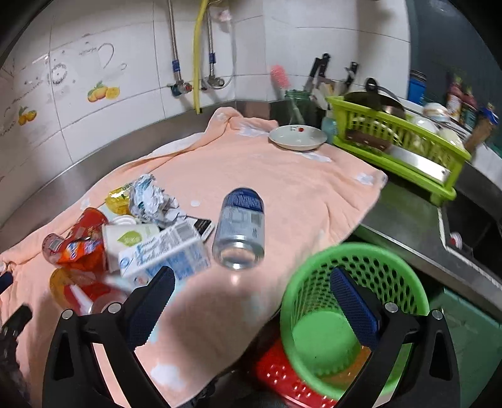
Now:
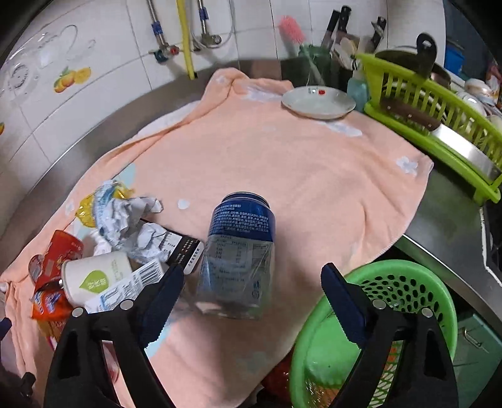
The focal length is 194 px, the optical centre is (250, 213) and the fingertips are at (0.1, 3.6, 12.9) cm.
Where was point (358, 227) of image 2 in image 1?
[324, 220]
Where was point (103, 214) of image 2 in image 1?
[143, 194]
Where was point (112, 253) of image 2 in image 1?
[143, 224]
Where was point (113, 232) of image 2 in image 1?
[152, 205]
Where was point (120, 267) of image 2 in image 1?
[151, 232]
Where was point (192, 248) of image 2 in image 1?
[206, 225]
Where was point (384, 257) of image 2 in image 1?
[348, 242]
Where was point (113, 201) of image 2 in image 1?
[153, 186]
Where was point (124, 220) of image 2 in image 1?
[160, 198]
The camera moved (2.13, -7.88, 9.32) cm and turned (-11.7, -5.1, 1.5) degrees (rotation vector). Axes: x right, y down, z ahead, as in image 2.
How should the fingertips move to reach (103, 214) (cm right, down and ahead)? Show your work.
Match in image 1: (143, 194)
Lens distortion: too large to triangulate
Estimated depth: about 16.7 cm
Right of the camera: about -16.0 cm
Down from the camera: about 0.1 cm
Offset = (right, down, depth) - fingertips = (-16.0, 0.1, 16.7) - (0.1, 3.6, 12.9) = (-16.1, -3.5, 3.8) cm
Is that point where the fingertips would close? no
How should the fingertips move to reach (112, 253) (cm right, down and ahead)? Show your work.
Match in image 1: (143, 224)
Lens distortion: too large to triangulate
Estimated depth: about 17.3 cm
Right of the camera: about -15.5 cm
Down from the camera: about 4.4 cm
Offset = (right, down, depth) - fingertips = (-15.5, 4.4, 17.3) - (0.1, 3.6, 12.9) = (-15.6, 0.8, 4.4) cm
Is that point where the fingertips would close? no
